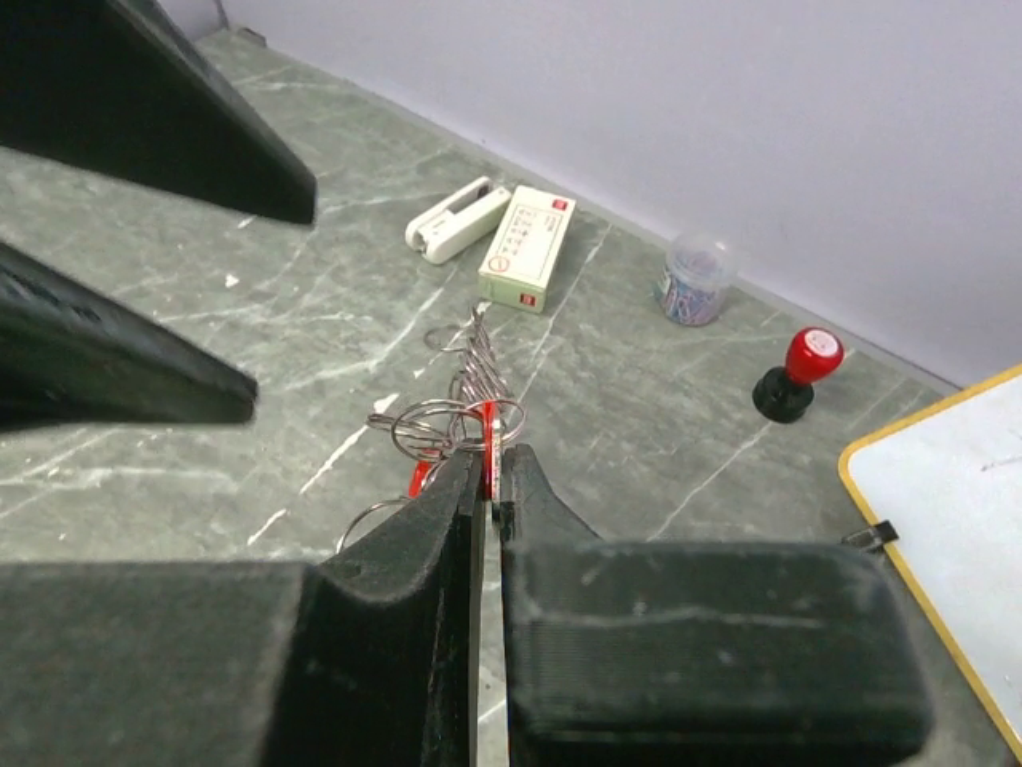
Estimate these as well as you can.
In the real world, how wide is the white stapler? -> 4.5 cm
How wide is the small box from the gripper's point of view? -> 5.5 cm
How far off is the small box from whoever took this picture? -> 50.8 cm
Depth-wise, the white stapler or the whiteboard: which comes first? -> The whiteboard
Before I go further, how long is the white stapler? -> 10.1 cm
